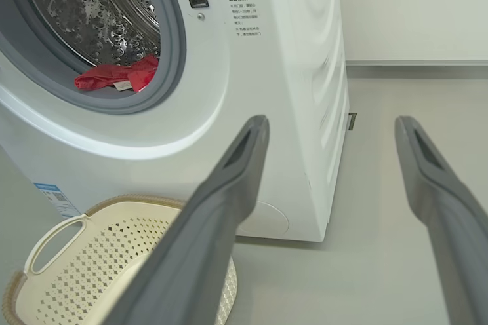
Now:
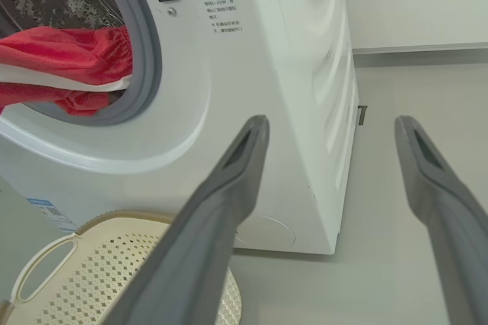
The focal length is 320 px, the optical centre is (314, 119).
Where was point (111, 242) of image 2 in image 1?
[116, 225]
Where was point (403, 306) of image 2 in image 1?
[384, 289]
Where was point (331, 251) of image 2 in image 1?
[321, 239]
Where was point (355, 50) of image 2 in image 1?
[347, 62]
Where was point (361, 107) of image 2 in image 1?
[351, 114]
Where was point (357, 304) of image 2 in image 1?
[343, 287]
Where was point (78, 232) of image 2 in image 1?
[87, 214]
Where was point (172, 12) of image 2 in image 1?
[201, 17]
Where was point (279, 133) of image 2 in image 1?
[282, 128]
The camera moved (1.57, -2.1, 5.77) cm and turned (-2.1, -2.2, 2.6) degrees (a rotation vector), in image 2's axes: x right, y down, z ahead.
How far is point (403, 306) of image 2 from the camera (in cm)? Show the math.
Match in image 1: (384, 289)
Lens distortion: small
With the camera's turn undone = (384, 289) rotated by (2.1, 2.2, -2.6) degrees = (403, 272)
Parallax in y = 272 - 306 = -34 px
Pixels from centre = 272 - 119 = 153 px
Depth = (focal length * move down - pixels from centre * move ahead) / parallax = (320 * (-2.1) - 153 * 5.77) / (-34) = (-672 - 882.81) / (-34) = -1554.81 / (-34) = 45.7 cm
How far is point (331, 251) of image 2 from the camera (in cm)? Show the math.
Match in image 1: (321, 239)
Lens distortion: small
With the camera's turn undone = (321, 239) rotated by (2.1, 2.2, -2.6) degrees = (338, 225)
Parallax in y = 225 - 251 = -26 px
Pixels from centre = 225 - 119 = 106 px
Depth = (focal length * move down - pixels from centre * move ahead) / parallax = (320 * (-2.1) - 106 * 5.77) / (-26) = (-672 - 611.62) / (-26) = -1283.62 / (-26) = 49.4 cm
